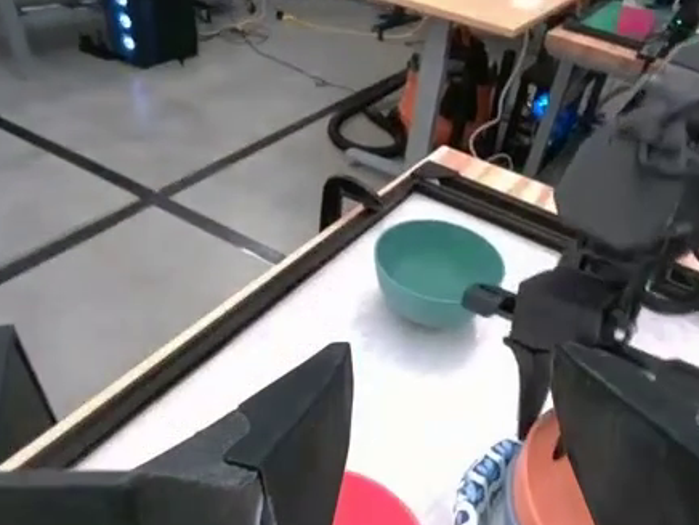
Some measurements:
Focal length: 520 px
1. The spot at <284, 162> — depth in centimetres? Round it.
About 264 cm from the camera.
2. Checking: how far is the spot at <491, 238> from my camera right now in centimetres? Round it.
Close to 81 cm.
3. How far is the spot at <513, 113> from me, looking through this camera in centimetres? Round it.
That's 259 cm.
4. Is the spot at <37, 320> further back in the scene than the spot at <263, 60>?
No.
